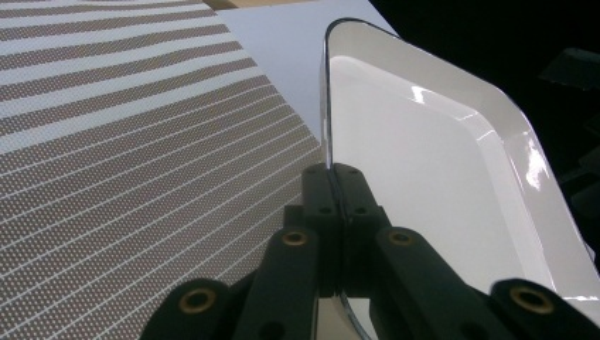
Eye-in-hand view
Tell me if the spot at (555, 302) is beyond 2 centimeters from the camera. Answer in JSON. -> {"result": true}
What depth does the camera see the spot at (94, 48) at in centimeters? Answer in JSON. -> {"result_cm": 23.0}
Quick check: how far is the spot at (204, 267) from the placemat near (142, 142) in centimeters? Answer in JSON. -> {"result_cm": 9.6}
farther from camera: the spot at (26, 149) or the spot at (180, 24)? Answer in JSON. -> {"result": "spot at (180, 24)"}
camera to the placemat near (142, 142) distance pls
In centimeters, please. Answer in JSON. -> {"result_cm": 21.2}
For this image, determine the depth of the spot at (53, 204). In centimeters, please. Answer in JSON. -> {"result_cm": 17.2}
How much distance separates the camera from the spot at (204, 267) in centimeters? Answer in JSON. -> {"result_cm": 19.2}
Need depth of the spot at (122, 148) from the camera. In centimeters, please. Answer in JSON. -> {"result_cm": 20.4}
